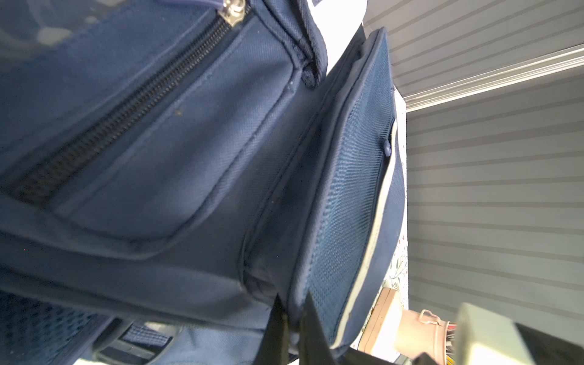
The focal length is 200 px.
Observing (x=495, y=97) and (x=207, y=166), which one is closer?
(x=207, y=166)

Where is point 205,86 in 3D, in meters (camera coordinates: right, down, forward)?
(-0.040, -0.041, 0.094)

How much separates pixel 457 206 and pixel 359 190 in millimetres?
667

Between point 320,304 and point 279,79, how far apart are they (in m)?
0.11

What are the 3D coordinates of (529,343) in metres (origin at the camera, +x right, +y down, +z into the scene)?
(0.102, 0.065, 0.088)

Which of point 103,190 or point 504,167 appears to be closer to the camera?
point 103,190

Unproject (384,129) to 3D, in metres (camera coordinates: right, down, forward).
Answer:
(0.073, -0.039, 0.161)

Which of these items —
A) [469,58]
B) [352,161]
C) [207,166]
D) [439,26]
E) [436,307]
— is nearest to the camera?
[207,166]

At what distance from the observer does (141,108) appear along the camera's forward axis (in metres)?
0.08

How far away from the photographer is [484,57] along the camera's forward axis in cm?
54.0

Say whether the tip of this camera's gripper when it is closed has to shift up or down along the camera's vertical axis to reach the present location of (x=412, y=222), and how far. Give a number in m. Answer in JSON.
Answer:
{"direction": "down", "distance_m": 0.074}

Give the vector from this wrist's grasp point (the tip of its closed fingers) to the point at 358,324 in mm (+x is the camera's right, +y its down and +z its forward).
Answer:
(47, 41, 48)

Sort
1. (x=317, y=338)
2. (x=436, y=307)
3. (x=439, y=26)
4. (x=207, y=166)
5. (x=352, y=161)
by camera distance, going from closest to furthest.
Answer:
(x=317, y=338), (x=207, y=166), (x=352, y=161), (x=439, y=26), (x=436, y=307)

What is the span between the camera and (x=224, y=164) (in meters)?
0.09

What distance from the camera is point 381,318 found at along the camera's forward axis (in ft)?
1.35

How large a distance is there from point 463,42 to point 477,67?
0.395 feet

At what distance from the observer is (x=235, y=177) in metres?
0.10

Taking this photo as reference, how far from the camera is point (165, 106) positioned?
0.274 feet

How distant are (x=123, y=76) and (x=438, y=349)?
23.35 inches

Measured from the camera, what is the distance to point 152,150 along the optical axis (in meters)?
0.08

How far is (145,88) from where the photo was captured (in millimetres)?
82

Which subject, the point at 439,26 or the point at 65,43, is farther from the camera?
the point at 439,26

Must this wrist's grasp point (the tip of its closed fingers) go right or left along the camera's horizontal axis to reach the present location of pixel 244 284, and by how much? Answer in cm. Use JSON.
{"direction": "left", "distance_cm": 2.4}

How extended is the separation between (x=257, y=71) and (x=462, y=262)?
744mm

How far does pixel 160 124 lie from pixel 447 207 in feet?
2.51

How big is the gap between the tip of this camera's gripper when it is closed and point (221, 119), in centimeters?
8.4

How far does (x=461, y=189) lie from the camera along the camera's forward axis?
2.003 ft
